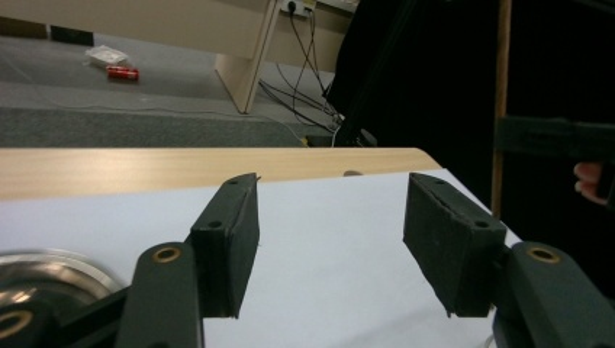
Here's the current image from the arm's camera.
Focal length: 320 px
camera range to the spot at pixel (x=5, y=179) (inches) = 11.7
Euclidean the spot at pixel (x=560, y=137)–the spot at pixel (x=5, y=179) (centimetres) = 46.2
